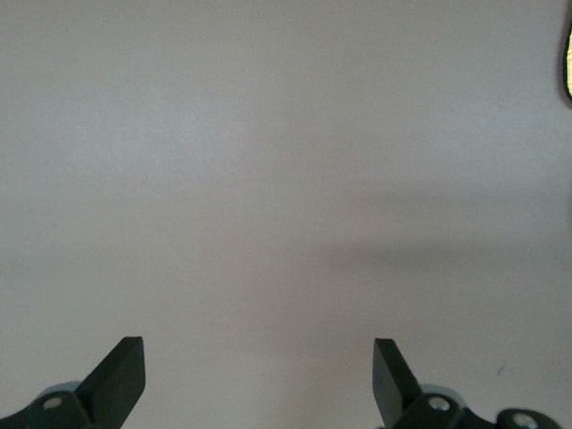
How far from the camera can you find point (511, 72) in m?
0.57

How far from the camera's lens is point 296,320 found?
0.62 meters

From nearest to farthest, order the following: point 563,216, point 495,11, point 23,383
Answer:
1. point 495,11
2. point 563,216
3. point 23,383

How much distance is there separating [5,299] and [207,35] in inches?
20.88

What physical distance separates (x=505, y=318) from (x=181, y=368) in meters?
0.53

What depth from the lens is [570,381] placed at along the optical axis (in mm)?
633

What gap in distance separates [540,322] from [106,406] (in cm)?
69.2

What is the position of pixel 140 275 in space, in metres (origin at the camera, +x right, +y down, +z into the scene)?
(-0.231, 0.097, 0.617)

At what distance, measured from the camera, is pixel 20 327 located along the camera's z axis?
0.63 meters

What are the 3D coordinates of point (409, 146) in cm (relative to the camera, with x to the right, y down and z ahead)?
(18.6, -10.2, 58.5)

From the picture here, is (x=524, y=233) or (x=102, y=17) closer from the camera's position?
(x=102, y=17)

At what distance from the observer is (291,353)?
2.072 feet

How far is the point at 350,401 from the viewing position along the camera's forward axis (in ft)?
2.11

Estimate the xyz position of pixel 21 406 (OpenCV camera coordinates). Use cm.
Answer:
(-44.8, 32.6, 65.0)

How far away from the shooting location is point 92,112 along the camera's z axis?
0.58 m

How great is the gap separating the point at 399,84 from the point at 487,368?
18.71 inches

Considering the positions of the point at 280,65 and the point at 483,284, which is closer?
the point at 280,65

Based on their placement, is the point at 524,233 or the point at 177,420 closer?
the point at 524,233

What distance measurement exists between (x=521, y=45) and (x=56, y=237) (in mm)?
762

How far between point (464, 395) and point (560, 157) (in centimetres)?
40.7

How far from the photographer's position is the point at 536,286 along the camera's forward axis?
0.61m

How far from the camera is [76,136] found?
588 millimetres

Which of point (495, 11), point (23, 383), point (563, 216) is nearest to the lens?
point (495, 11)
